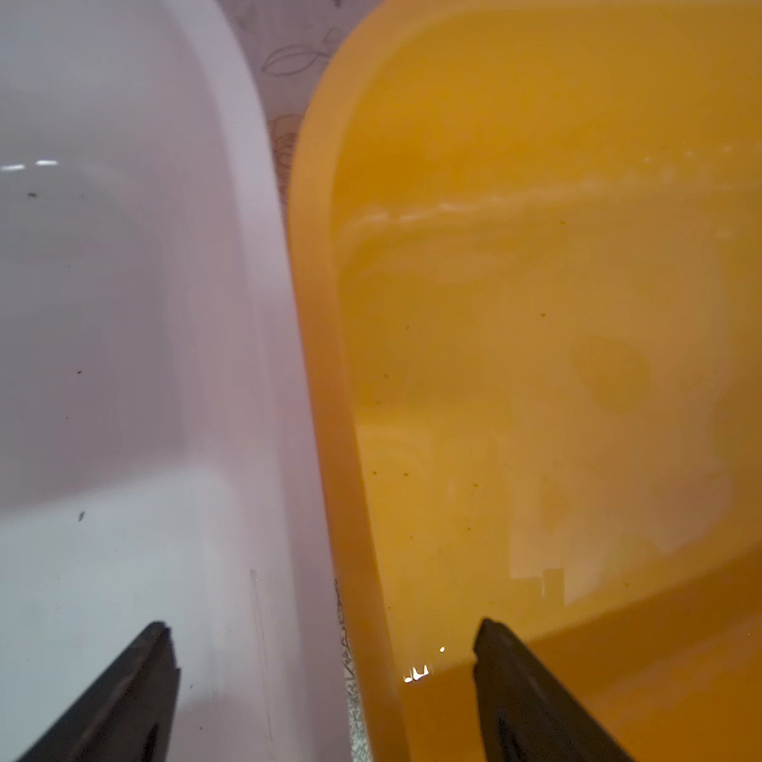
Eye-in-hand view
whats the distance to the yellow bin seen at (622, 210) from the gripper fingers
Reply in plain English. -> Straight-line range from the fingertips to the yellow bin seen at (622, 210): 7.2 in.
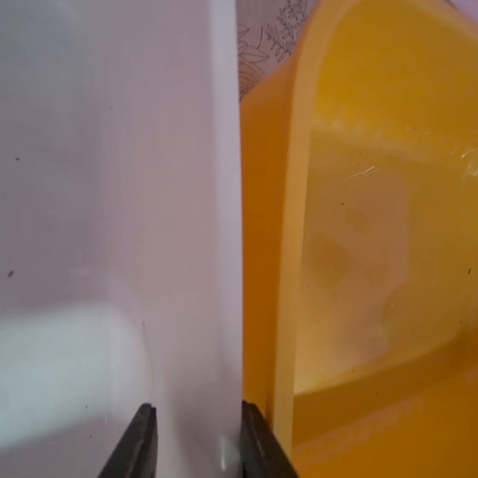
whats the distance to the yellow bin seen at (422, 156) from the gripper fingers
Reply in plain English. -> Straight-line range from the fingertips to the yellow bin seen at (422, 156): 9.3 in.
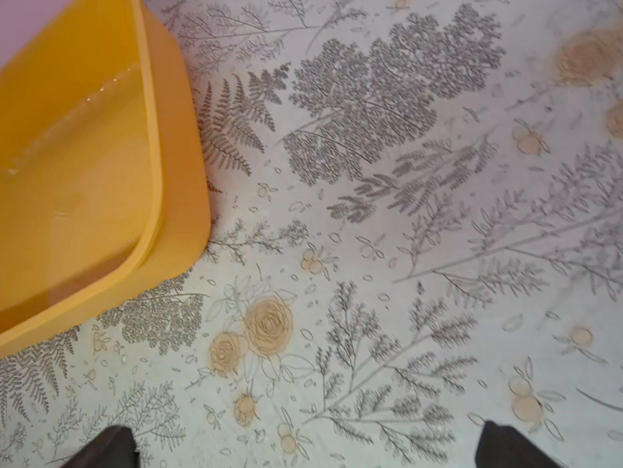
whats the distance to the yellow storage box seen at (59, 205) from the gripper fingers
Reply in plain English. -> Straight-line range from the fingertips to the yellow storage box seen at (59, 205): 15.9 in.
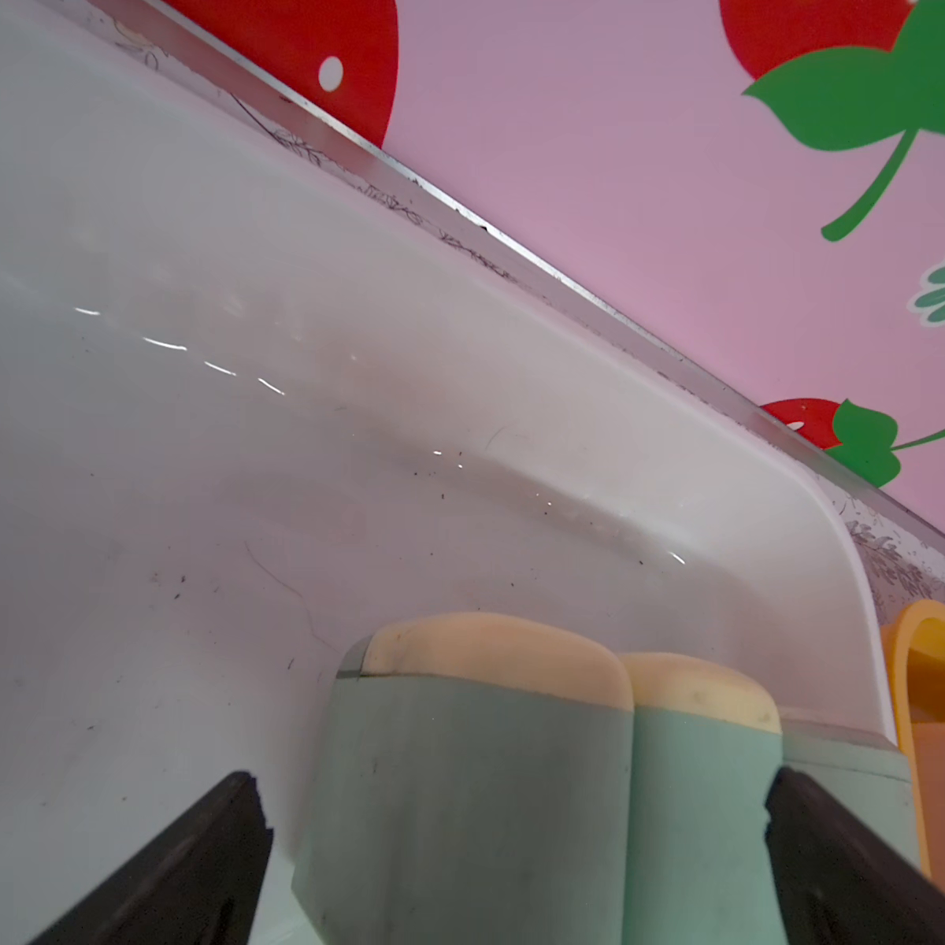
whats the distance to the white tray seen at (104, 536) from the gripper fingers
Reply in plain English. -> Straight-line range from the fingertips to the white tray seen at (104, 536): 5.1 in.
